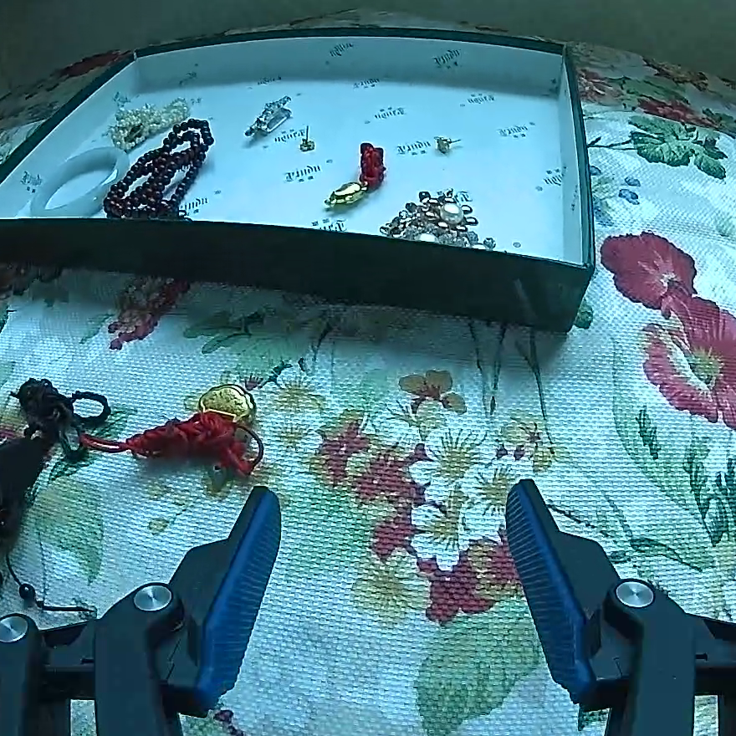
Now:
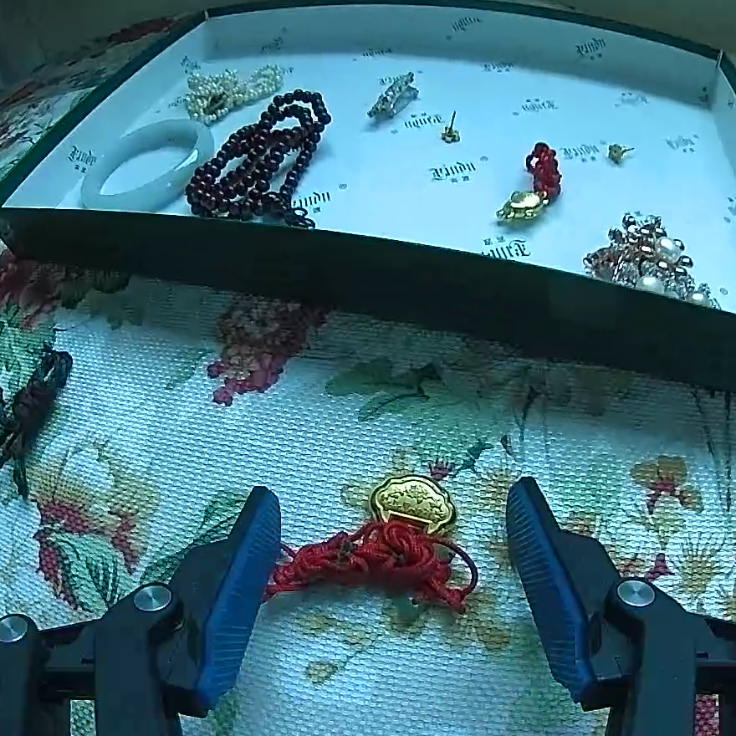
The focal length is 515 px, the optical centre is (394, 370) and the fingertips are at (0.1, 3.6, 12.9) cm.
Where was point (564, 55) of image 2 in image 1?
[424, 67]
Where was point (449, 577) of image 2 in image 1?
[243, 451]
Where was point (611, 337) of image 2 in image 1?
[401, 284]
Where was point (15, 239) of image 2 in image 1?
out of view
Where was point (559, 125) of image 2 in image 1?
[402, 127]
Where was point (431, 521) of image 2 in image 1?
[235, 414]
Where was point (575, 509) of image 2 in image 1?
[347, 408]
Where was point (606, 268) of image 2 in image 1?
[395, 231]
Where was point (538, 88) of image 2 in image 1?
[394, 98]
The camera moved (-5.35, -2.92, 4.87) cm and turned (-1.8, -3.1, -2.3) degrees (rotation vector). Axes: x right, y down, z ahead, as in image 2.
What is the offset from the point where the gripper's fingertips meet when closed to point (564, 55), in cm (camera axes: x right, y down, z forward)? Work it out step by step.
Same point in image 1: (424, 67)
Lens distortion: too large to triangulate
Depth by eye ≈ 24.4 cm
Right of the camera ≈ 9.8 cm
Down from the camera ≈ -18.1 cm
From the fingertips = (right, down, depth) − fingertips = (9.8, -18.1, 24.4) − (0.1, 3.6, 12.9) = (9.7, -21.7, 11.5) cm
Is that point where the fingertips would close? no
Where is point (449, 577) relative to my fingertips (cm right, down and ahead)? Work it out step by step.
Same point in image 1: (243, 451)
Lens distortion: too large to triangulate
Depth by eye ≈ 11.3 cm
Right of the camera ≈ 1.3 cm
Down from the camera ≈ 4.9 cm
From the fingertips = (right, down, depth) − fingertips = (1.3, 4.9, 11.3) − (0.1, 3.6, 12.9) = (1.2, 1.3, -1.6) cm
Is that point where the fingertips would close? yes
